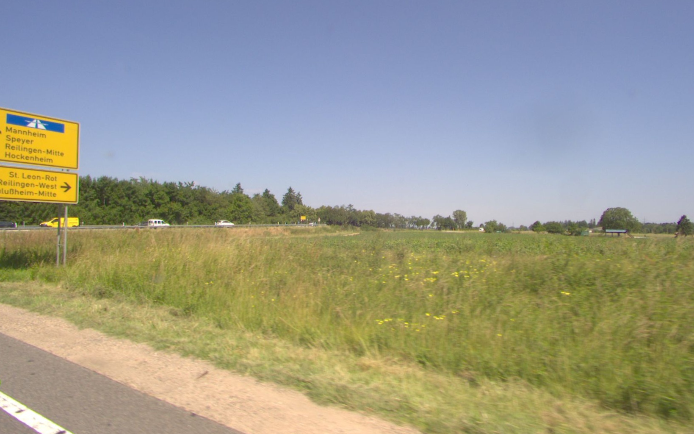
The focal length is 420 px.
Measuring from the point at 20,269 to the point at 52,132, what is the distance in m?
3.91

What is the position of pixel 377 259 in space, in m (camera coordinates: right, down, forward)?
(0.75, 0.97, 9.89)

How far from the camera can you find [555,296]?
243 inches

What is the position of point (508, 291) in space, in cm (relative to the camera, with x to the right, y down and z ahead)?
(278, 123, 702)

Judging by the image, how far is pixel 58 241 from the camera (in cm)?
1646

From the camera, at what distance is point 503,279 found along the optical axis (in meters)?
7.77

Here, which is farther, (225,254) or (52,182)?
(52,182)

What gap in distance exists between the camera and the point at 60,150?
12.6 m

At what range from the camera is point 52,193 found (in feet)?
40.9

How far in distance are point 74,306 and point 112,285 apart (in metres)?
1.61

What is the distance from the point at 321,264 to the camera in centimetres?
969

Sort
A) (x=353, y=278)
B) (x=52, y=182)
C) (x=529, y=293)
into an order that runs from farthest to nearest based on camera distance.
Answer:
1. (x=52, y=182)
2. (x=353, y=278)
3. (x=529, y=293)

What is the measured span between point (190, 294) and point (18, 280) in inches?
257

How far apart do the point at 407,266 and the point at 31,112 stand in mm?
11252

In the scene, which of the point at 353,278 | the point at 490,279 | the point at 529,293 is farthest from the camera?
the point at 353,278

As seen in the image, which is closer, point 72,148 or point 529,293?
point 529,293

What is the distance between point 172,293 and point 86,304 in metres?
1.51

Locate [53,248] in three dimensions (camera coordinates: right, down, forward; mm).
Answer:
(-9840, 1028, 14519)

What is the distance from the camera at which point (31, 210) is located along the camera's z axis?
73.9 metres

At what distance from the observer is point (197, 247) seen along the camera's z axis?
37.0 feet

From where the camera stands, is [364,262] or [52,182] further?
[52,182]

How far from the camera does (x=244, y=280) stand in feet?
26.4

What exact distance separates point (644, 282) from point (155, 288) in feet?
29.3
